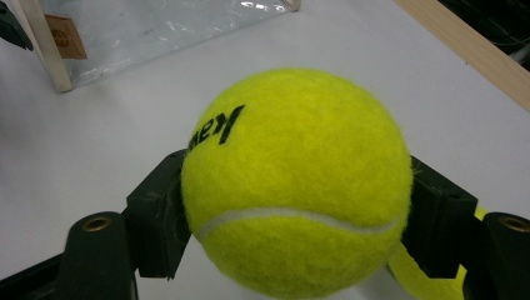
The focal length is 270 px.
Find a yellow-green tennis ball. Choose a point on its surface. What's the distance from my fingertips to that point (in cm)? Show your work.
Where the fingertips would meet: at (286, 165), depth ≈ 11.2 cm
Yellow-green tennis ball: at (296, 170), depth ≈ 5.6 cm
Forward = object depth − fingertip depth = 5.6 − 11.2 = -5.6 cm
Right of the fingertips ≈ -0.2 cm
Down from the fingertips ≈ -0.2 cm
Total distance = √(forward² + right² + down²) = √((-5.6)² + (-0.2)² + (-0.2)²) = 5.6 cm
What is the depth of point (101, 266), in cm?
5.2
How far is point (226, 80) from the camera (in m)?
0.250
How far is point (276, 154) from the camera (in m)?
0.058
